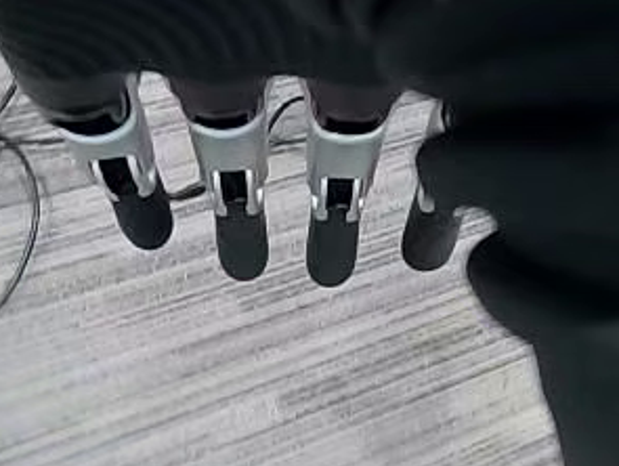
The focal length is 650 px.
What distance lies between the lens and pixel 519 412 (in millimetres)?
665

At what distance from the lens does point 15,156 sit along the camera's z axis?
0.664 metres

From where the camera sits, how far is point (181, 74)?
0.299ft

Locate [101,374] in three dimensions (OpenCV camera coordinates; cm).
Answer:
(-19.3, 13.1, 59.1)

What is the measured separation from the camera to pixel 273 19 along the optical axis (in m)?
0.079

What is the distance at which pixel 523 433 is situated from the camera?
25.85 inches

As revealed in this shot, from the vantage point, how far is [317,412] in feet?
2.019

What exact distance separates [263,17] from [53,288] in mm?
592

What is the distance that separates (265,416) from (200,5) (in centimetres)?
56.2

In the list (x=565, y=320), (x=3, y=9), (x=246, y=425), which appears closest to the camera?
(x=565, y=320)

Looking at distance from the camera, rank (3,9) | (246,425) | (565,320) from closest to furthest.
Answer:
1. (565,320)
2. (3,9)
3. (246,425)

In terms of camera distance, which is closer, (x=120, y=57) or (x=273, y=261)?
(x=120, y=57)

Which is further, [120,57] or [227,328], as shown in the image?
[227,328]

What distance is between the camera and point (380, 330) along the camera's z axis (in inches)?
26.24

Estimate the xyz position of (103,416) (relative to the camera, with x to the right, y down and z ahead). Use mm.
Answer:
(-189, 167, 575)

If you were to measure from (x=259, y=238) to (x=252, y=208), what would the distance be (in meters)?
0.013

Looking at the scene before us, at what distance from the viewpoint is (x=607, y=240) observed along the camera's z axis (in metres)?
0.051

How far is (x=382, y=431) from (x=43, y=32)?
1.926 ft

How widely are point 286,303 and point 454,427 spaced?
0.212 meters

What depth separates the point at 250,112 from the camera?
0.159m

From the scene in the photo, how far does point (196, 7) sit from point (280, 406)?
56.5cm

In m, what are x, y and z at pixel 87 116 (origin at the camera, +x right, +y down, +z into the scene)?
(-0.044, -0.022, 0.137)
